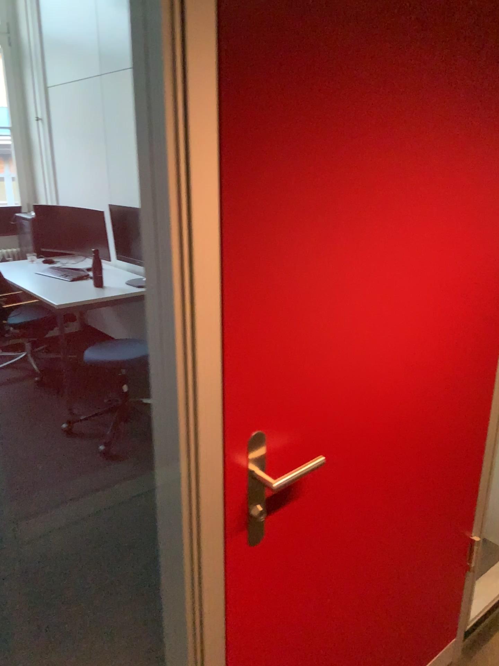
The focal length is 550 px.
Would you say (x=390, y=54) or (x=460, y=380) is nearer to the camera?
(x=390, y=54)

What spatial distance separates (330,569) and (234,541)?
34 cm

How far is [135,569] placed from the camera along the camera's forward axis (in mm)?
2221

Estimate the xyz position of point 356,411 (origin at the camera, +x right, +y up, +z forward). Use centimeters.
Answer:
(23, -18, 116)

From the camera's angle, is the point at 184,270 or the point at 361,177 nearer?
the point at 184,270

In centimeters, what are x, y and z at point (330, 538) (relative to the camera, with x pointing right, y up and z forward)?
(18, -47, 121)

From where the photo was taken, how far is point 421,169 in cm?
110

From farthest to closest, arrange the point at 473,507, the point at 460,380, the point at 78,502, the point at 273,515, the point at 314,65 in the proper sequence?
the point at 78,502 > the point at 473,507 > the point at 460,380 > the point at 273,515 > the point at 314,65

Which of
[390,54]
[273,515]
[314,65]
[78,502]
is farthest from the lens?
[78,502]

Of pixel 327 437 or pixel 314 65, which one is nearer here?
pixel 314 65

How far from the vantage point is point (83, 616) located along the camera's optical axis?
1990 millimetres

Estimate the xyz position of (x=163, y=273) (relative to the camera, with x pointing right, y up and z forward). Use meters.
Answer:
(-0.12, 0.08, 0.80)

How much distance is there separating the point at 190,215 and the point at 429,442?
94 cm

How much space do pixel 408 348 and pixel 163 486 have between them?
0.63 m

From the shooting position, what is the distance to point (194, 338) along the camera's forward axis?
85 centimetres

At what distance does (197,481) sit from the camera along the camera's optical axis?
921 millimetres

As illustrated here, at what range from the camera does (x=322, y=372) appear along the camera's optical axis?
1.06m

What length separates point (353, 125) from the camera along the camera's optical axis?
0.95 m

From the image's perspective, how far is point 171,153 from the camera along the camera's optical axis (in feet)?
2.44

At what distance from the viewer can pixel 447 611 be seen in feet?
5.69

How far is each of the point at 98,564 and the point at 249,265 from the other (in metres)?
1.84

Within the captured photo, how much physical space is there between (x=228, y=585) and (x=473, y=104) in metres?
1.09

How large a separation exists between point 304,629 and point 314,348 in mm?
666
